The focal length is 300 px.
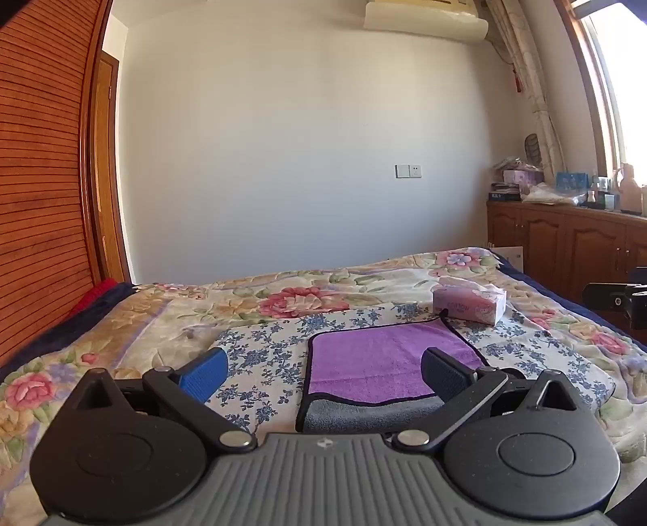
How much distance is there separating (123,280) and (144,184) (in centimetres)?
64.3

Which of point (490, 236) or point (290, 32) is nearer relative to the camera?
point (290, 32)

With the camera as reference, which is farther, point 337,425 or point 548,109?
point 548,109

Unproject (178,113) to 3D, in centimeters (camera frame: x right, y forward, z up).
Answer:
(-95.1, 154.0, 107.0)

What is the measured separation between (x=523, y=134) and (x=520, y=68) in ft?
1.80

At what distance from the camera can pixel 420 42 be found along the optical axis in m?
1.50

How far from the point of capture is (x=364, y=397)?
38.6 cm

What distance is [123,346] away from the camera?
576mm

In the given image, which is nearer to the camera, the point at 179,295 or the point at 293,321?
the point at 293,321

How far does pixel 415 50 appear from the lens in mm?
1525

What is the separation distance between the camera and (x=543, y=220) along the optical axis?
1.27 m

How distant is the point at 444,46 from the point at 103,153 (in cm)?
240.5

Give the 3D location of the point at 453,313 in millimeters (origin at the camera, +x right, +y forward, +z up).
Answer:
(276, 611, -72)

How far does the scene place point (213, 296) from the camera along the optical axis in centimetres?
97.1

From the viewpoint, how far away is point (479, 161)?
174.8cm

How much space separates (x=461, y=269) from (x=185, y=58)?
207.2 centimetres

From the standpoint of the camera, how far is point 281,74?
153.5cm

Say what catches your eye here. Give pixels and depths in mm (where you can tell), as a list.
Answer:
- slatted wardrobe (41,202)
- purple towel (384,360): 476 mm
- floral bedspread (162,320): 739 mm
- pink tissue box (469,304): 578 mm
